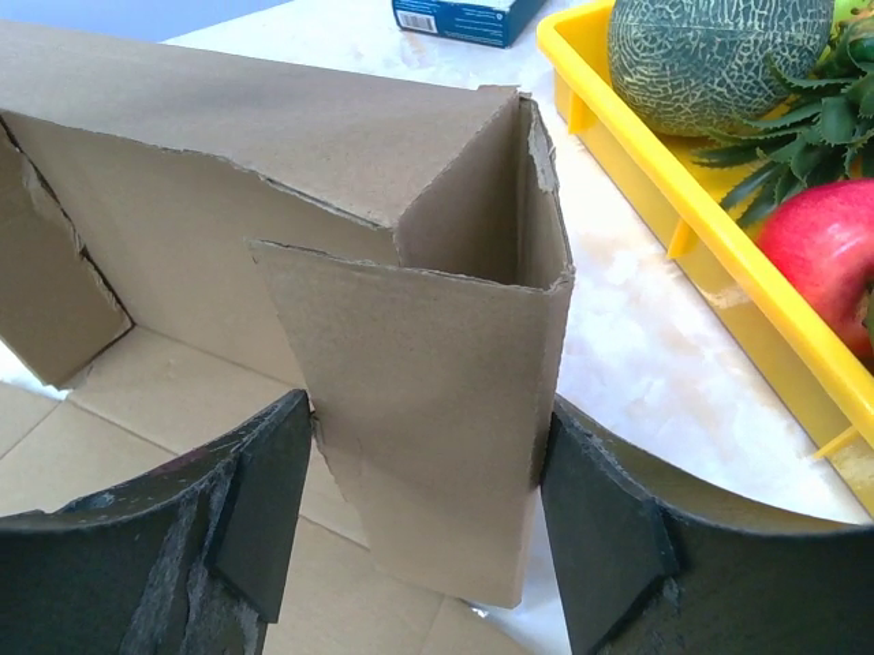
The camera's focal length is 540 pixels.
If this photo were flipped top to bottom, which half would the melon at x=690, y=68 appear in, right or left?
Right.
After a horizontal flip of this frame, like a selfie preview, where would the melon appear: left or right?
Left.
